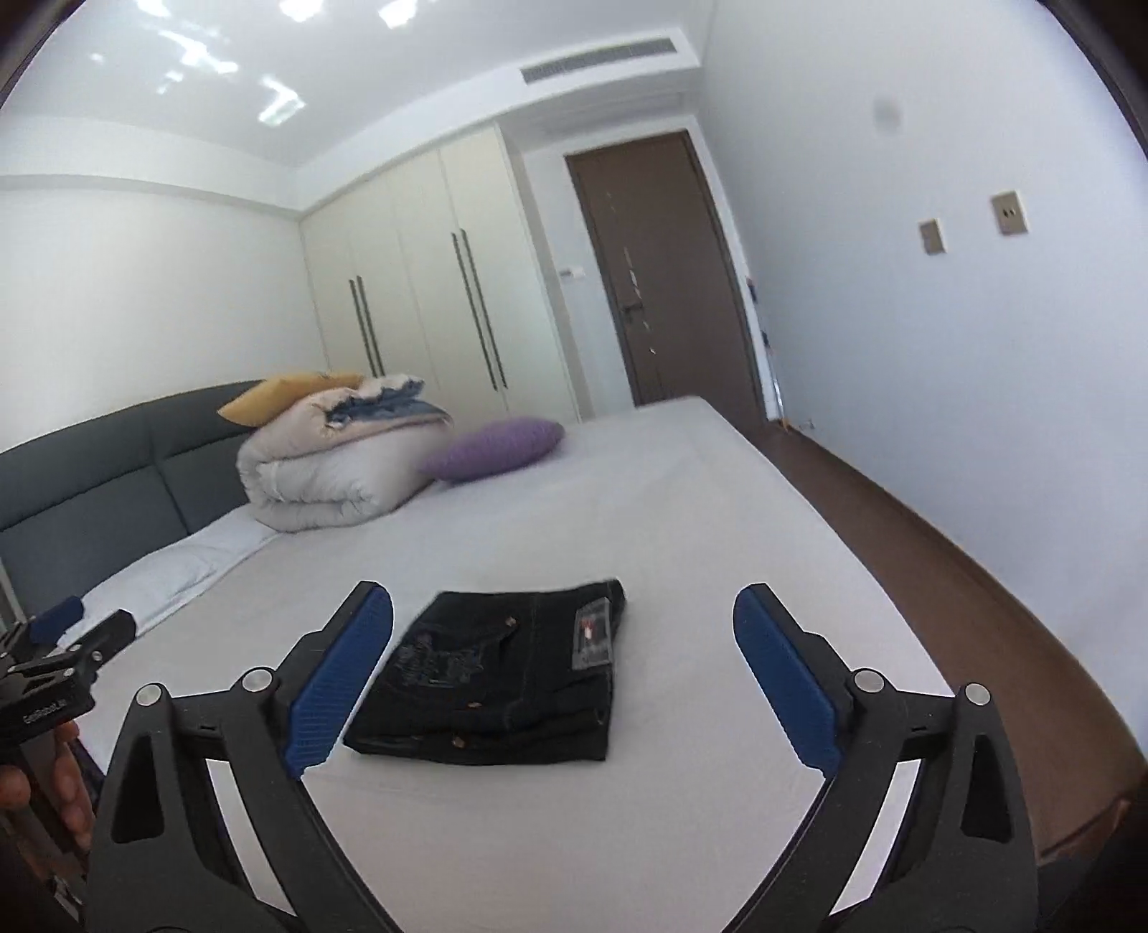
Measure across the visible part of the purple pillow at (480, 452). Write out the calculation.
True size ≈ 42.3 cm
Edge pixels: (420, 471), (563, 428)
Apparent size = √((563 - 420)² + (471 - 428)²) = 149 px
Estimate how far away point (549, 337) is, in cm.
227.5
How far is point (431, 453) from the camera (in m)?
1.342
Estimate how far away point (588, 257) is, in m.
2.581
